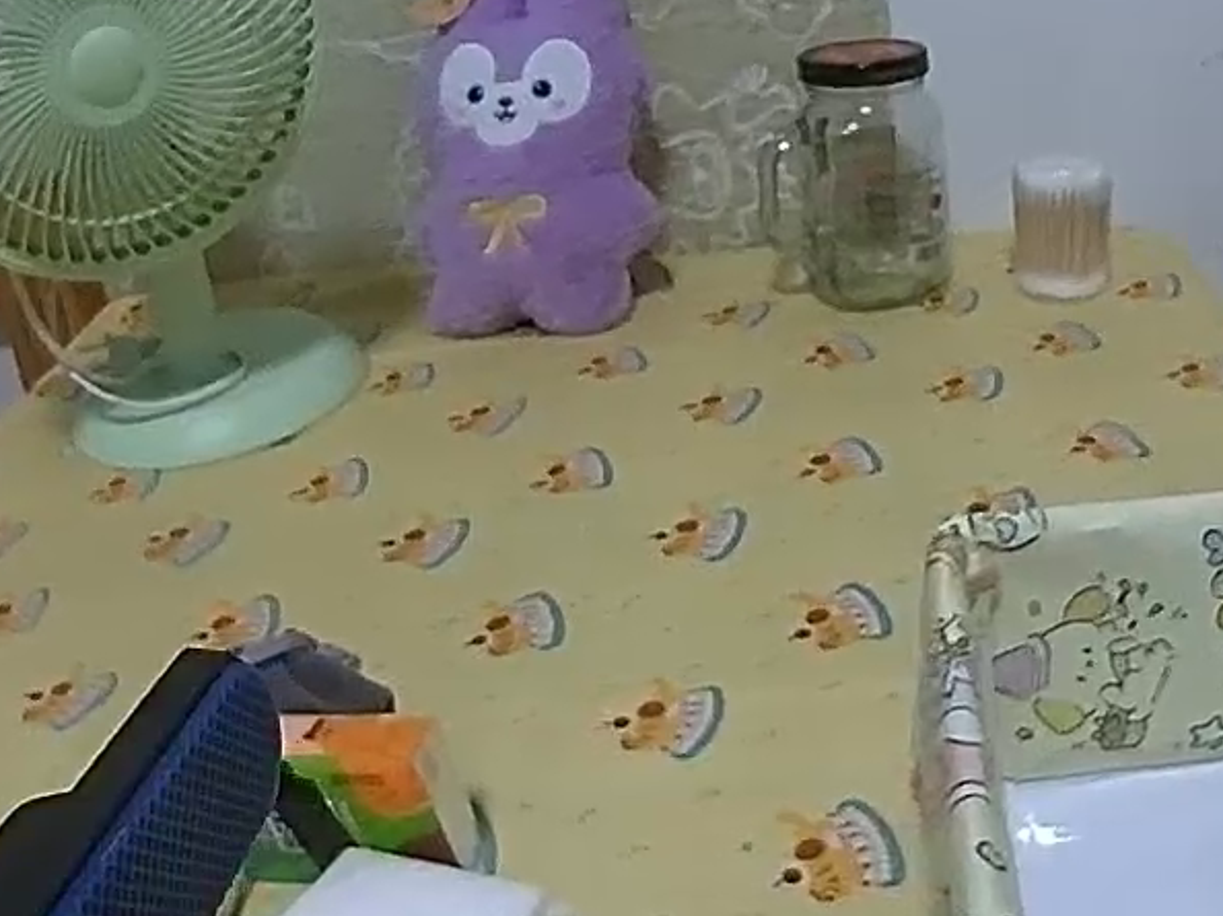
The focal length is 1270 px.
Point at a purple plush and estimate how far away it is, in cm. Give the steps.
Pixel: (536, 213)
Edge pixels: (425, 144), (633, 140)
Apparent span = sqrt((633 - 425)^2 + (144 - 140)^2) = 208 px
True span: about 12.0 cm
Depth = focal length * true span / apparent span = 1270 * 12.0 / 208 = 73.3 cm
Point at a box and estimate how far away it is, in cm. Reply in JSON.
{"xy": [1154, 630], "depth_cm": 31.6}
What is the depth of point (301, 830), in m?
0.314
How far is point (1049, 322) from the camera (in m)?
0.672
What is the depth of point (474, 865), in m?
0.336
